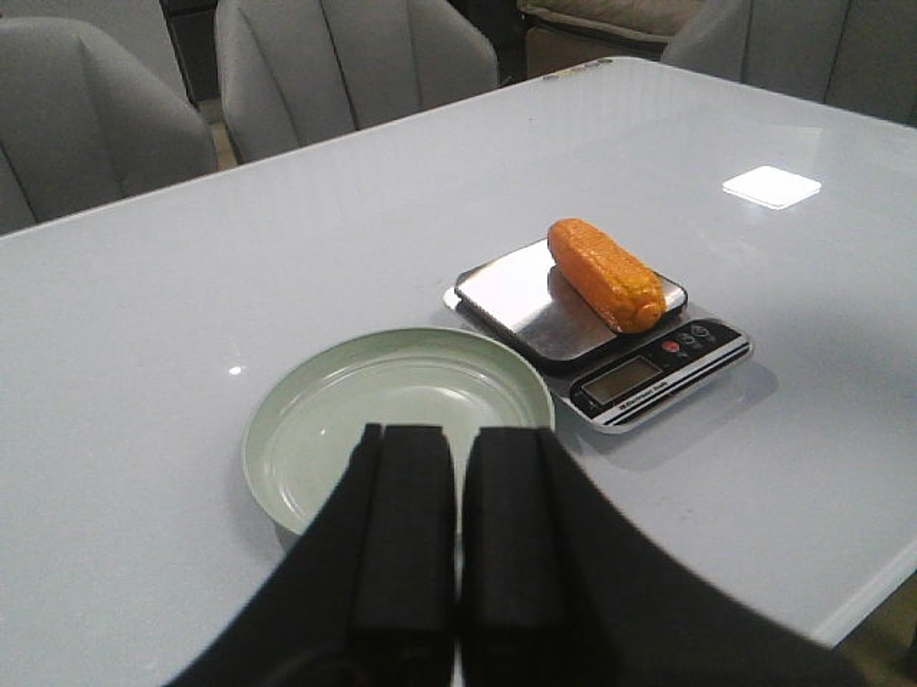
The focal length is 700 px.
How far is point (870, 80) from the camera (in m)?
1.070
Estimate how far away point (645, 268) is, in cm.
48.4
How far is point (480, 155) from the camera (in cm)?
86.3
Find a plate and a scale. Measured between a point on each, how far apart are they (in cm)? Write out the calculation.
Plate: at (456, 379), depth ≈ 50.7 cm
Scale: at (619, 379), depth ≈ 47.1 cm
Gap in the image plane ≈ 11.0 cm
Depth gap = 50.7 − 47.1 = 3.6 cm
Total distance = √(gap in the image plane² + depth gap²) = √(11.0² + 3.6²) = 11.6 cm
